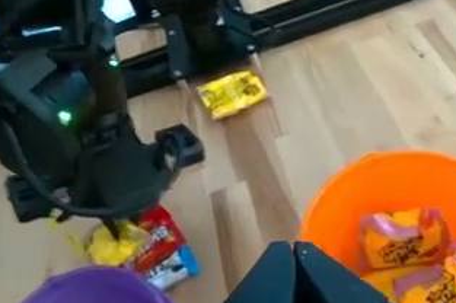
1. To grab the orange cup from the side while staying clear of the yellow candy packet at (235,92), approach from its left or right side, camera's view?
Right
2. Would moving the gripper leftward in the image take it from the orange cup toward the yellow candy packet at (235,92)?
Yes
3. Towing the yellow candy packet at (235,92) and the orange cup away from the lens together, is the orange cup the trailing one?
Yes
